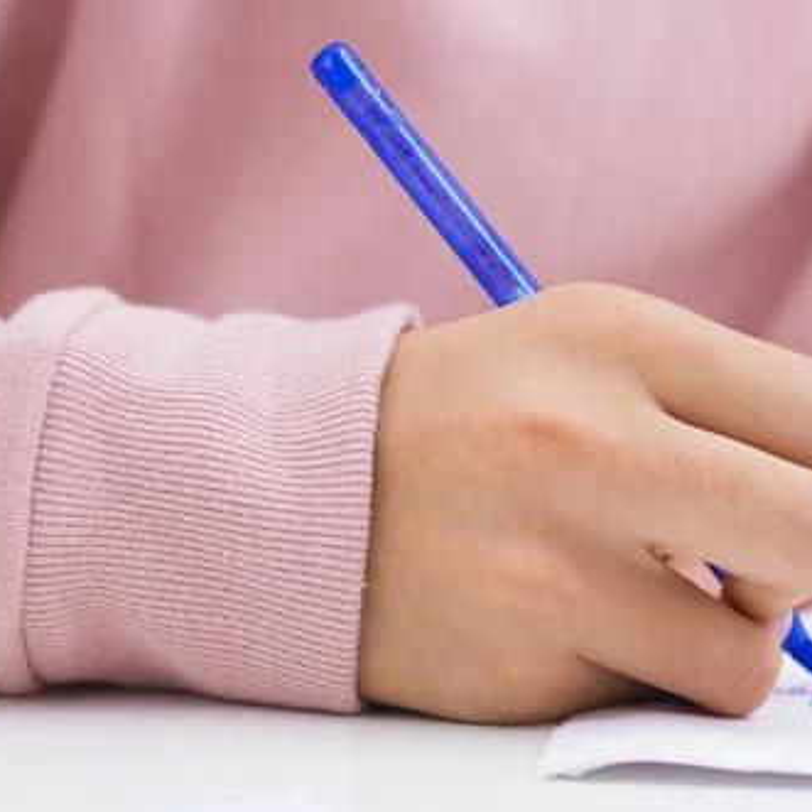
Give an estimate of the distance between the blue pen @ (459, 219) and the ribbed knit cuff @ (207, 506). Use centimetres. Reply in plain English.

The distance is about 7.2cm.

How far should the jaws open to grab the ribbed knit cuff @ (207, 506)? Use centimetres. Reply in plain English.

Around 6.1cm, I'd say.

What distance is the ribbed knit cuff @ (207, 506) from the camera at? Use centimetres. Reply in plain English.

39.7cm or so.

